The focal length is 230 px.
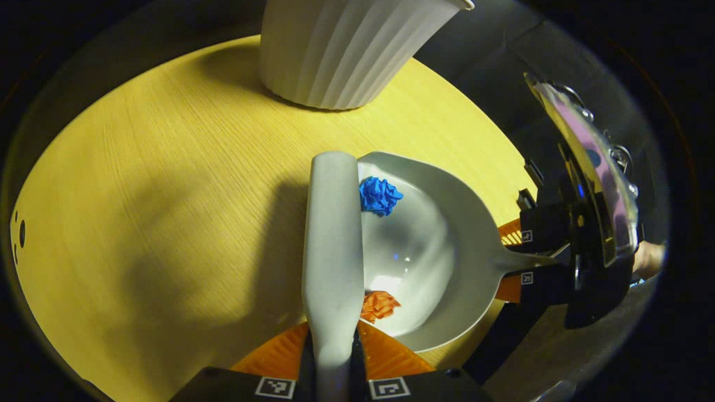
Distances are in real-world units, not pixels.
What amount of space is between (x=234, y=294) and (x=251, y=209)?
83 millimetres

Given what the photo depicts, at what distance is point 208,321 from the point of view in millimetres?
124

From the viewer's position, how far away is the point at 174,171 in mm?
159

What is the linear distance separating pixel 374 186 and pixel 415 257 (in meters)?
0.084

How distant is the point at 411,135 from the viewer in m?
0.277

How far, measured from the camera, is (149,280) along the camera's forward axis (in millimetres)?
114

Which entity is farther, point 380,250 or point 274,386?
point 380,250

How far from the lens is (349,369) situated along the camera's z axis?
0.081 metres

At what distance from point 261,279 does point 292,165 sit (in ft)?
0.394

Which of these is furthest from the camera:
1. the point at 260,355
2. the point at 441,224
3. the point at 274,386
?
the point at 441,224

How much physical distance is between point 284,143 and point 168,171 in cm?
12.3

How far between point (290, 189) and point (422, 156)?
16.9 centimetres

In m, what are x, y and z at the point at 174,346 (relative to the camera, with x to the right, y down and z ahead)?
(-0.154, 0.138, 0.099)

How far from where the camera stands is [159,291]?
0.115 meters

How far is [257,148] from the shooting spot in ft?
0.650

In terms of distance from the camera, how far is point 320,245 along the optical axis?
11.2cm

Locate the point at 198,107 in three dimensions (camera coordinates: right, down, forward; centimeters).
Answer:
(-17.8, -13.2, 18.9)

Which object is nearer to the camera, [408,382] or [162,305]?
[408,382]

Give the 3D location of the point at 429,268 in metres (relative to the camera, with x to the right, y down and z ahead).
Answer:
(0.071, 0.071, 0.198)

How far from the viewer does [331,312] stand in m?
0.095

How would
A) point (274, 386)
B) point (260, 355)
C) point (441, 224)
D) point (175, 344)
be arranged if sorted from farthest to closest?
point (441, 224) > point (175, 344) > point (260, 355) > point (274, 386)

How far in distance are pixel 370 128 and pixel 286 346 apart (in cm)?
25.5

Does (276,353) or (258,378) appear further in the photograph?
(276,353)
